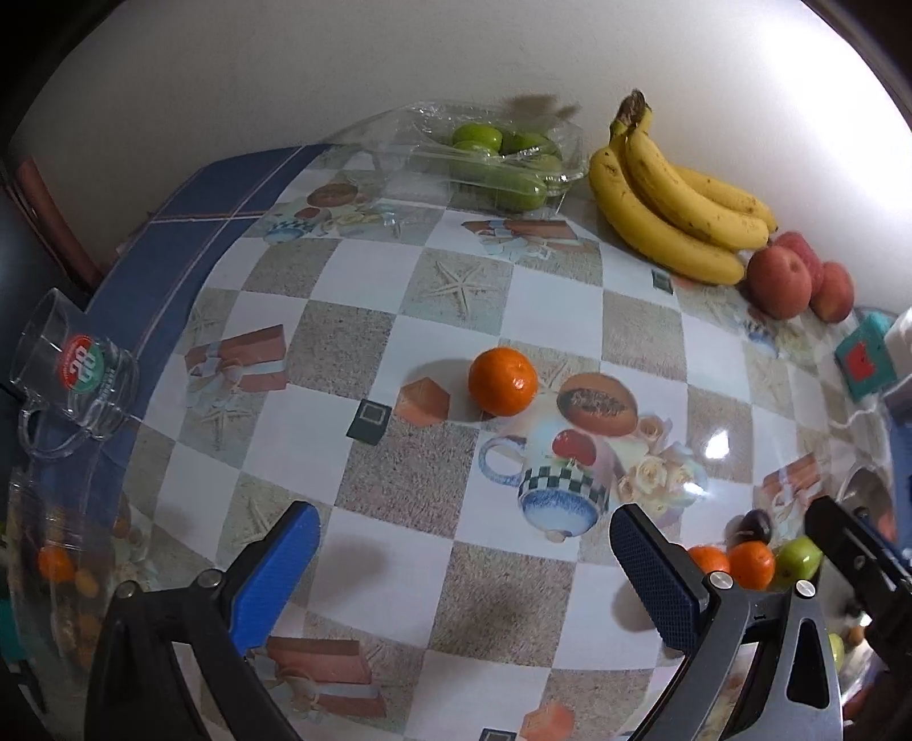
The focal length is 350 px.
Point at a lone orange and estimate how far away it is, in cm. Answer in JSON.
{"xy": [503, 381], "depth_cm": 17.2}
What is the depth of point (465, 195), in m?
0.274
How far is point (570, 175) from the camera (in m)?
0.212
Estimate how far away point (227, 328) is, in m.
0.214
